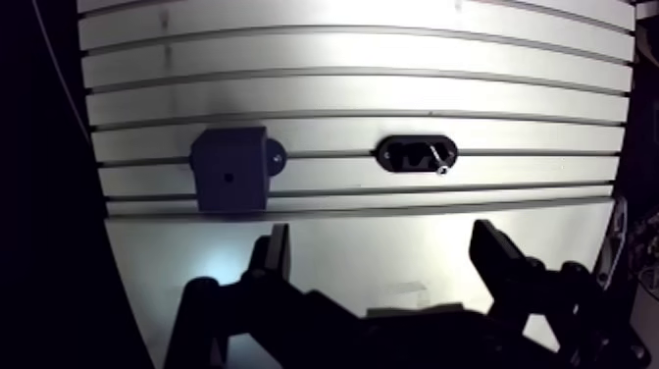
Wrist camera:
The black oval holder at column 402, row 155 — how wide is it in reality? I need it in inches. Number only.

1.8

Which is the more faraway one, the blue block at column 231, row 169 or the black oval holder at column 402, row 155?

black oval holder

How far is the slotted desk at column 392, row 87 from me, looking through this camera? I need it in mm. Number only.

425

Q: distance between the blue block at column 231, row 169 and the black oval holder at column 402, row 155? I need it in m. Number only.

0.200

